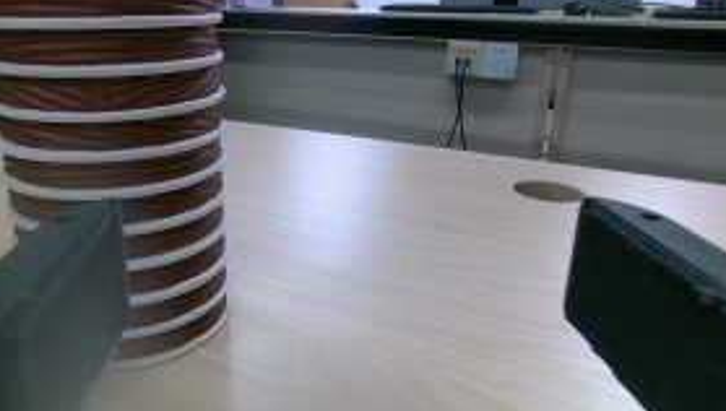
**Question:** Of the point at (x=212, y=407) and the point at (x=625, y=68), which has the smaller depth?
**Answer:** The point at (x=212, y=407).

**Question:** Give the depth of the point at (x=29, y=61) relative to the camera. Answer in inches.
**Answer:** 6.6 in.

**Question:** How far from the point at (x=29, y=61) is the point at (x=625, y=68) (inches)?
**Answer:** 54.0 in.

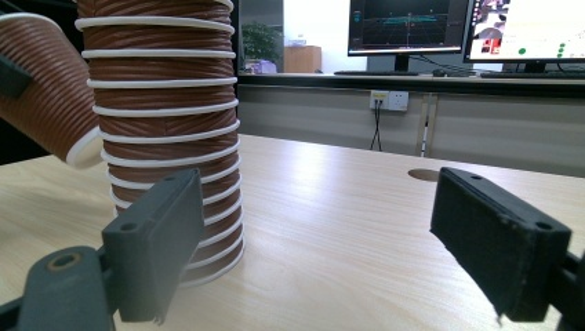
**Question:** Of the point at (x=537, y=145) and the point at (x=323, y=99), which has the smaller depth?
**Answer:** The point at (x=537, y=145).

**Question:** Give the depth of the point at (x=526, y=142) relative to the camera. Answer in inches.
**Answer:** 45.9 in.

**Question:** How far from the point at (x=435, y=33) is the point at (x=323, y=99) (inches)?
**Answer:** 26.2 in.

